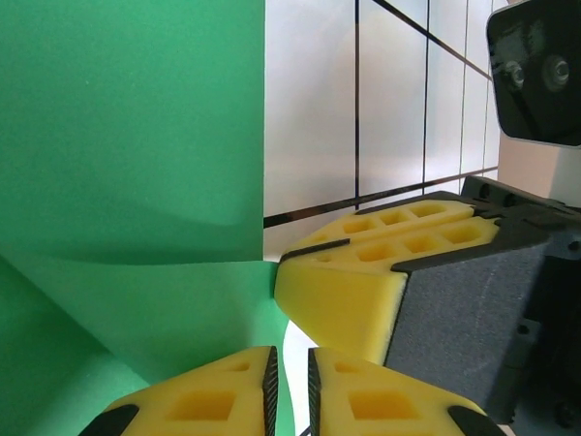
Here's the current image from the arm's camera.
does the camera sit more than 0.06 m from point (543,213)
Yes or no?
Yes
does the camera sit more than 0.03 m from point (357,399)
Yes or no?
Yes
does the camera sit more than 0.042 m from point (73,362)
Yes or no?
Yes
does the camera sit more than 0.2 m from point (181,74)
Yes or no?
No
